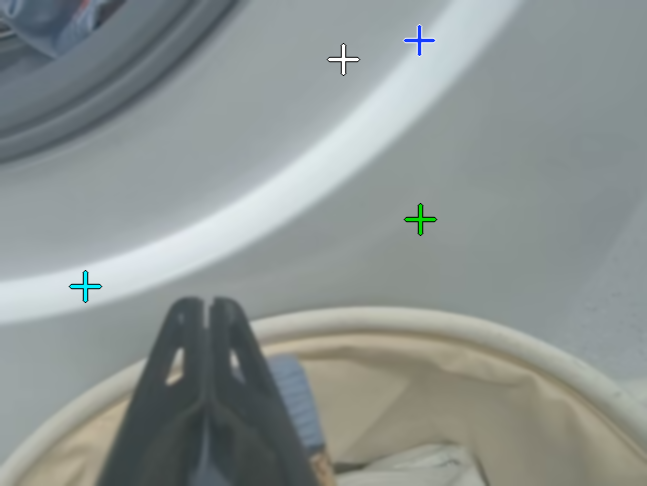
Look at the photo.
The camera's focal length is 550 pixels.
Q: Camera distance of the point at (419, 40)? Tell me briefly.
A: The point at (419, 40) sits about 8.1 inches away.
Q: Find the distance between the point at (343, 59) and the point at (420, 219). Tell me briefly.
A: 3.2 inches
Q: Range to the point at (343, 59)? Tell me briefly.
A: I'd say 8.1 inches.
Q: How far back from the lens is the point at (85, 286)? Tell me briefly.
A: Approximately 9.9 inches.
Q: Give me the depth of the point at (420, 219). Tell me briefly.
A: Roughly 9.9 inches.
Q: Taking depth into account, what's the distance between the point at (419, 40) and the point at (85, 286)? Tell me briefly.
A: Approximately 7.3 inches.
